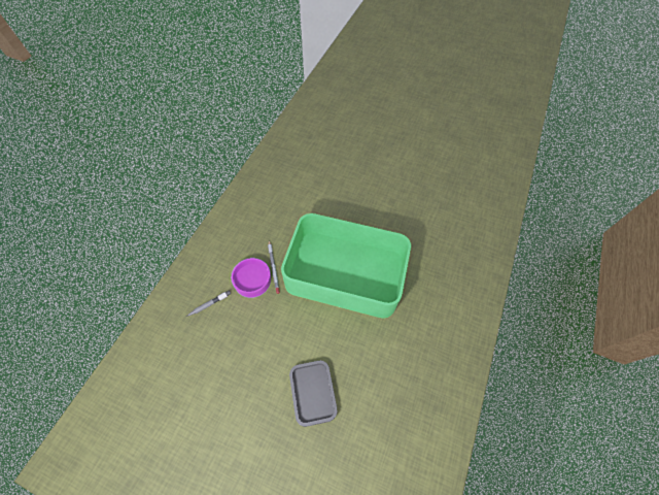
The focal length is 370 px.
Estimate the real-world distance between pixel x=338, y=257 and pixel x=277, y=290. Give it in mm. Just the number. 139
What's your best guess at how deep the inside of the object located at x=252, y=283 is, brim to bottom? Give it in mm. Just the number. 17
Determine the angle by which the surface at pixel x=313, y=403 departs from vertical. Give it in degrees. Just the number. 90
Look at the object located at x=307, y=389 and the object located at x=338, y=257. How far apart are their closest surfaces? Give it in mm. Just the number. 108
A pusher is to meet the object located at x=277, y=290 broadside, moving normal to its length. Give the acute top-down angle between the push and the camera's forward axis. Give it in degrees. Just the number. 77
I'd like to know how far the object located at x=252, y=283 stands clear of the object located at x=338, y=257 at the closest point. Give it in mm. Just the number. 28
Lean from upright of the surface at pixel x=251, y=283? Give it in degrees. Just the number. 90
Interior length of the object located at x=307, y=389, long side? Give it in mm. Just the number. 87
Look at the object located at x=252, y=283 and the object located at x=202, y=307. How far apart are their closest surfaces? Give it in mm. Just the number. 12
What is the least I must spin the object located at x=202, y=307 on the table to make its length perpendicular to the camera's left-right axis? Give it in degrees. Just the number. 56
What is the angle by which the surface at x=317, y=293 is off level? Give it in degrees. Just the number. 90
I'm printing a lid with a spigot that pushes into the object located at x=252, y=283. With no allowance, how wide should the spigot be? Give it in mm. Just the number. 68
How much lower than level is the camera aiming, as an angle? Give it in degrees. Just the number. 61
